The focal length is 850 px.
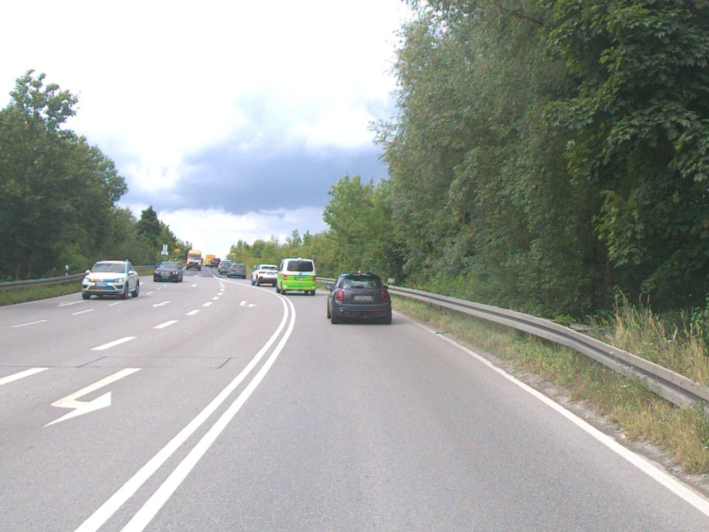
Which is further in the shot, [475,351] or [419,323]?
[419,323]

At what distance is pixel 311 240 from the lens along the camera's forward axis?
7728 centimetres

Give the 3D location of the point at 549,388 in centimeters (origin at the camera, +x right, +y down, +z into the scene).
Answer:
(251, 151, 1094)

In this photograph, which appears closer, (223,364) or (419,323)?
(223,364)

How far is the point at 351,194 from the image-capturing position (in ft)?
199

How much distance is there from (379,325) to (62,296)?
23109 mm

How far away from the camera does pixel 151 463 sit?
22.2 feet

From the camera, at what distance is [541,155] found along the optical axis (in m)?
19.5

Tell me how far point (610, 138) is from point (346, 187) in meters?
48.0

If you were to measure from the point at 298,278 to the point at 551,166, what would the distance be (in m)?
25.9

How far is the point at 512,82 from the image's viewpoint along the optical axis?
22.0 m

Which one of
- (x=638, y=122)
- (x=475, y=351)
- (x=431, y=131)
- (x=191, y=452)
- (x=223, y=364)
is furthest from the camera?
(x=431, y=131)

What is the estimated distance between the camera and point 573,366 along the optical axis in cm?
1205

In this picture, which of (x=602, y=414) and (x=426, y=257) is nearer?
(x=602, y=414)

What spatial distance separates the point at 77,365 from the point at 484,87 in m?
12.0

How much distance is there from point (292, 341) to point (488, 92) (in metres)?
7.49

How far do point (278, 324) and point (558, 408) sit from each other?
1561 cm

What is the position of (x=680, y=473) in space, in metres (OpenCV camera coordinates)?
(2.49, 1.51, 6.46)

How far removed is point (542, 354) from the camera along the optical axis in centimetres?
1382

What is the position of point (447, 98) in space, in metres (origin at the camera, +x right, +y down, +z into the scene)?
(2.58, -4.43, 23.67)

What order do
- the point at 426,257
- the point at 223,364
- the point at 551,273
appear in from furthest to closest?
the point at 426,257 > the point at 551,273 > the point at 223,364

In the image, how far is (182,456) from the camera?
7.09m

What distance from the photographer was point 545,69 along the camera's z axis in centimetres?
1898
